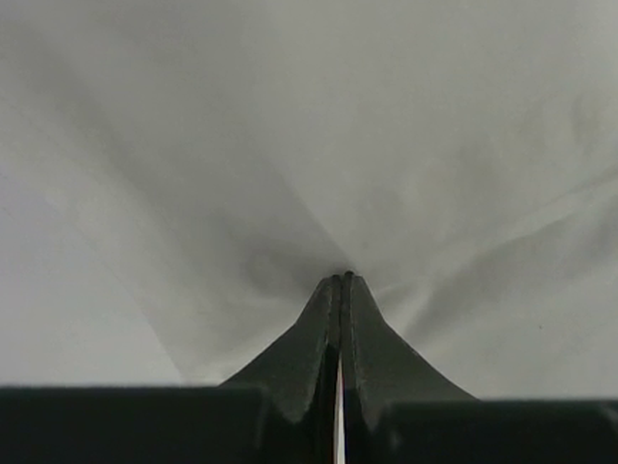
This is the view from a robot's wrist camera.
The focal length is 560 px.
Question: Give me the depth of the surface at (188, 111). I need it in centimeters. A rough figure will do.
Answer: 13 cm.

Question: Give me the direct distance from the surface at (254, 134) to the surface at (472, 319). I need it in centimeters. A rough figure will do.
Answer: 8 cm.

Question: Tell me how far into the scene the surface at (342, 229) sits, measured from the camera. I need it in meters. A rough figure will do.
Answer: 0.14 m.

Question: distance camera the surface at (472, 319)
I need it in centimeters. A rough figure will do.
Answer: 16 cm.

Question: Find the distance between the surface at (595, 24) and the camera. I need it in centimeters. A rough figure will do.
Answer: 11 cm.

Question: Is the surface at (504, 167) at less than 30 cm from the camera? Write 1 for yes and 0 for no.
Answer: 1

